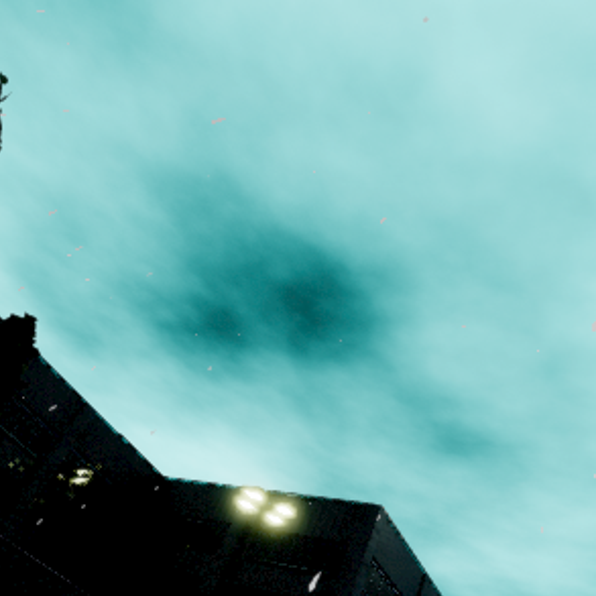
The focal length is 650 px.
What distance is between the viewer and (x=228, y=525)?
37.5 metres

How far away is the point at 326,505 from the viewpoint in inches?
1396

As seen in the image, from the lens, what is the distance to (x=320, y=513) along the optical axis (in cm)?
3525

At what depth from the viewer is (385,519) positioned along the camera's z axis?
3445 centimetres

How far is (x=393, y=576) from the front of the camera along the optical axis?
34.9 m

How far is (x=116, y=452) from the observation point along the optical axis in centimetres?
4018

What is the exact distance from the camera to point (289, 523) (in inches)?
1404

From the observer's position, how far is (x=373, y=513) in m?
33.4
